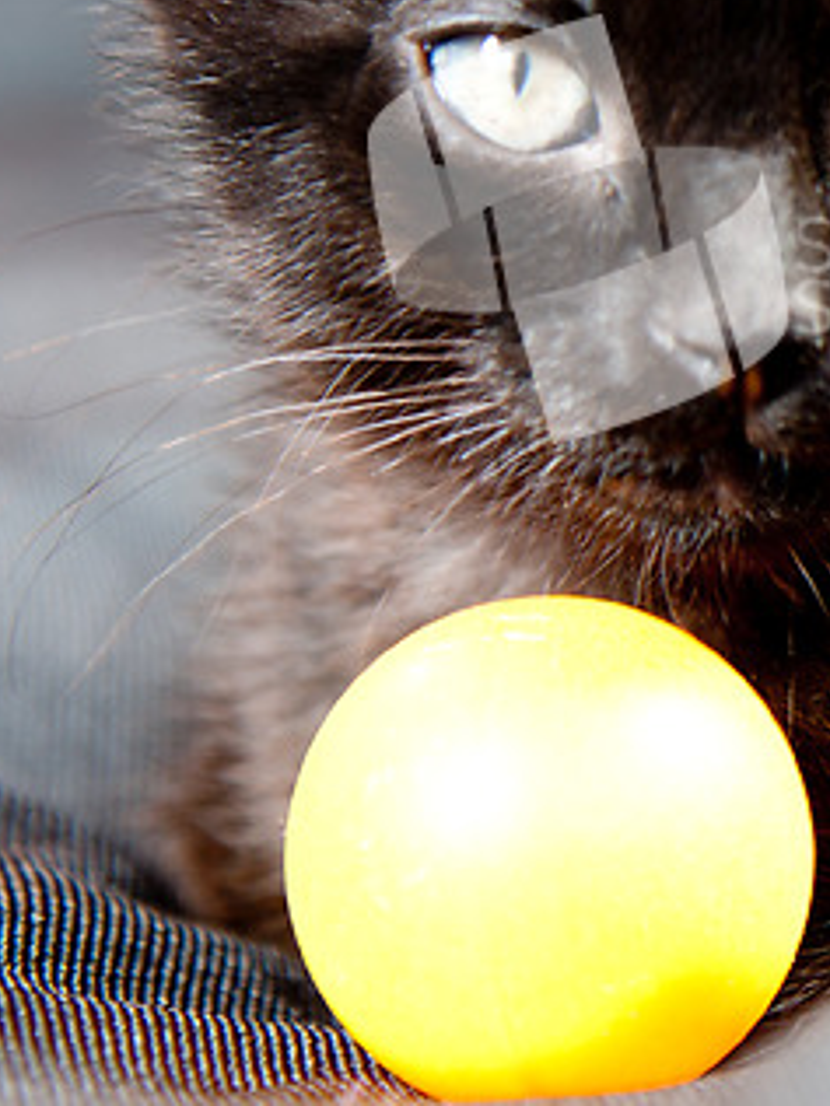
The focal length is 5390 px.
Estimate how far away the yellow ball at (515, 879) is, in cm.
39.2
